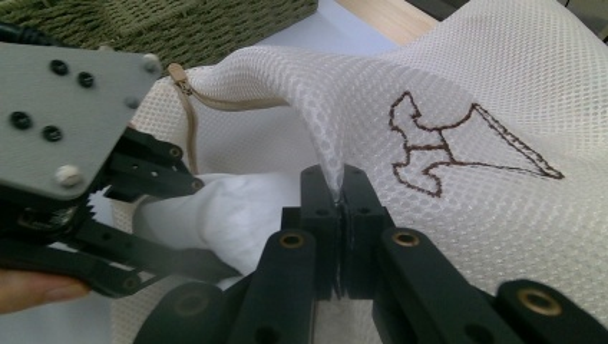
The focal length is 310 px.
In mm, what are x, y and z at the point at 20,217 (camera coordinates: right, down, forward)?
(-107, 17, 117)

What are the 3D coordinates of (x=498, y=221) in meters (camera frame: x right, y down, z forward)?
(0.084, 0.021, 0.134)

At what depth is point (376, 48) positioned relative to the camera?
350mm

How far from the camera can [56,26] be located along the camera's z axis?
0.811 feet

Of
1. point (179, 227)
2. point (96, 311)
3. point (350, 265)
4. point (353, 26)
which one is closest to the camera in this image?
point (350, 265)

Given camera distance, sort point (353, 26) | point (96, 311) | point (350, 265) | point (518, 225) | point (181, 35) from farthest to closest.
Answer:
point (353, 26)
point (181, 35)
point (96, 311)
point (518, 225)
point (350, 265)

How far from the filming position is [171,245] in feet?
0.53

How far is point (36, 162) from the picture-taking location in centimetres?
9.7

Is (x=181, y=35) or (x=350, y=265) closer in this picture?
(x=350, y=265)

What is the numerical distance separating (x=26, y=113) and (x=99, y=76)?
0.089 feet

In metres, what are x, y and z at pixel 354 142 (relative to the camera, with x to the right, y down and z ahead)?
(0.025, -0.014, 0.154)

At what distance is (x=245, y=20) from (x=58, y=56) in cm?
27.2

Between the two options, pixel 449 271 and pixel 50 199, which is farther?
pixel 50 199

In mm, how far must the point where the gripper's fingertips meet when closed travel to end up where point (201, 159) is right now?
152

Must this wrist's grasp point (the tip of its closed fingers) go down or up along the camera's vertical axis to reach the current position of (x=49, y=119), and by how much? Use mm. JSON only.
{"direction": "up", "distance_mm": 24}

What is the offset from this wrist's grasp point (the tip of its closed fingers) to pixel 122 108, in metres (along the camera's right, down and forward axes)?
(-0.078, -0.031, 0.006)

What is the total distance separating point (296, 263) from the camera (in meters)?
0.06

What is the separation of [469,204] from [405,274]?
9.9 cm

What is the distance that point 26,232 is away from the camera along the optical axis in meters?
0.12

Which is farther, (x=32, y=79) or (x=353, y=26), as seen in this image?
(x=353, y=26)

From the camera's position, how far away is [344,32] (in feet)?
1.23

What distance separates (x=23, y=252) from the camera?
117mm

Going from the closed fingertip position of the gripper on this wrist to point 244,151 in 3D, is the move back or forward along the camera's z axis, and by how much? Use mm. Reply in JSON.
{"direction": "forward", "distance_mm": 125}

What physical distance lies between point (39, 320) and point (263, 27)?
13.55 inches

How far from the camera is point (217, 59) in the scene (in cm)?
35.4

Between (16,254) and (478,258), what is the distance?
0.18 meters
